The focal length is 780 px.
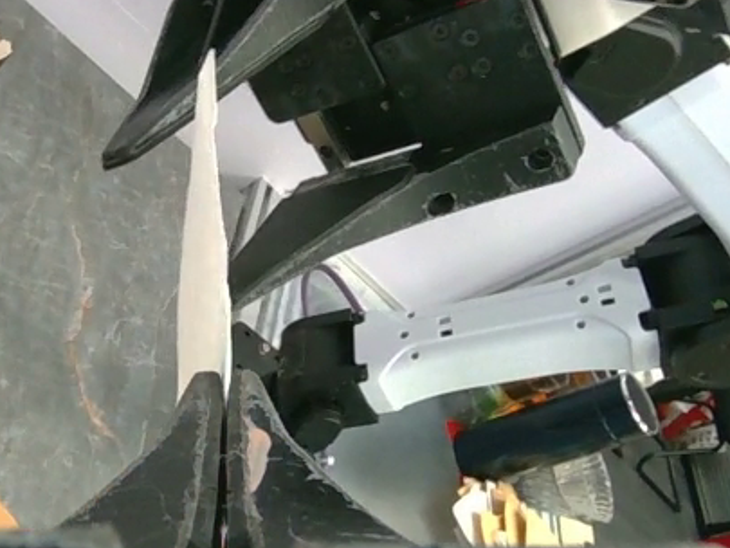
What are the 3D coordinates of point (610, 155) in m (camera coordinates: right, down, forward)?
(0.238, -0.117, 0.826)

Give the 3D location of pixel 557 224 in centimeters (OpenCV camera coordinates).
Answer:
(20.3, -5.3, 88.6)

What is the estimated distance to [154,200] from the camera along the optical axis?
70.1cm

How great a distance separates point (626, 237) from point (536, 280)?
104 millimetres

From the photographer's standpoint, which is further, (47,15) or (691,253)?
(47,15)

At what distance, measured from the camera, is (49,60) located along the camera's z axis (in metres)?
0.666

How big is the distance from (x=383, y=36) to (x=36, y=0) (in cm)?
55.4

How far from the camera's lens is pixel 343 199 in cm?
26.4

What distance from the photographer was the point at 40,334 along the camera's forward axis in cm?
53.4

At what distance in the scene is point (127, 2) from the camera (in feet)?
2.350

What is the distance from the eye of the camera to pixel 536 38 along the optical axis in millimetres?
243

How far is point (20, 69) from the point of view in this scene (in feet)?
2.076

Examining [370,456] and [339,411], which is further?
[370,456]

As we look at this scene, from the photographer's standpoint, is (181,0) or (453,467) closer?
(181,0)

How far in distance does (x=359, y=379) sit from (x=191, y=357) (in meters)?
0.408

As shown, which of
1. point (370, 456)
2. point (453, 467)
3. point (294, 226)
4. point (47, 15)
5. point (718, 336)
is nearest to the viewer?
point (294, 226)

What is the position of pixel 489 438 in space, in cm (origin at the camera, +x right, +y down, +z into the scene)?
(13.4, 18.4, 89.9)

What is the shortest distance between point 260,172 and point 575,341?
0.441 m

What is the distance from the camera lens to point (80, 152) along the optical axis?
64.7 cm

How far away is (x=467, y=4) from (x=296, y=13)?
0.184ft

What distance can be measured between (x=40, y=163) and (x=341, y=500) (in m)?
0.592

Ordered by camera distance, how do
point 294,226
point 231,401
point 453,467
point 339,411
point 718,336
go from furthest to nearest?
point 453,467 → point 339,411 → point 718,336 → point 294,226 → point 231,401

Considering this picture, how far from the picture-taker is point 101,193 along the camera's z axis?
2.124 ft
